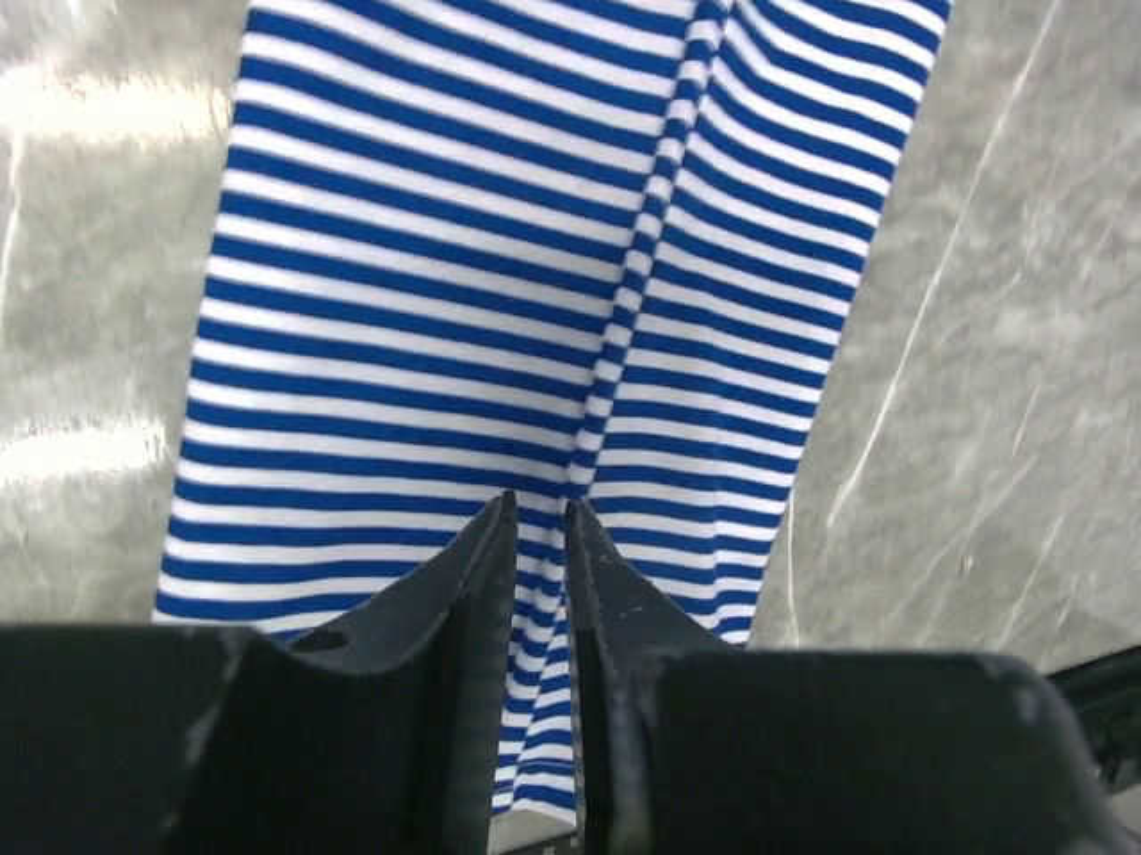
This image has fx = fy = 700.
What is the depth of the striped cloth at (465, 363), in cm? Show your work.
Actual span ≈ 17.5 cm
Endpoints: (200, 321), (809, 419)
Span in the image = √((809 - 200)² + (419 - 321)²) = 617 px
Depth = focal length × actual span / span in the image = 700 × 17.5 / 617 = 19.9 cm
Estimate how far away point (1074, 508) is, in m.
0.309
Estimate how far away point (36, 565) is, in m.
0.169
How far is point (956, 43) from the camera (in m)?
0.222
